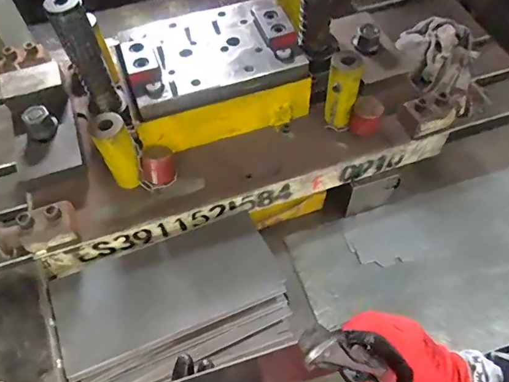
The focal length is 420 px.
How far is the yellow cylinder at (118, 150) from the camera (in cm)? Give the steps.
Endpoints: (99, 114), (136, 187)
True size ≈ 10.1 cm
Size in pixels = √((136 - 99)² + (187 - 114)²) = 82 px
Depth = focal length × true size / size in pixels = 420 × 10.1 / 82 = 51.7 cm
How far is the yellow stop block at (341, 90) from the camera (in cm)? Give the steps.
Endpoints: (349, 49), (336, 129)
True size ≈ 10.7 cm
Size in pixels = √((349 - 336)² + (129 - 49)²) = 81 px
Depth = focal length × true size / size in pixels = 420 × 10.7 / 81 = 55.5 cm
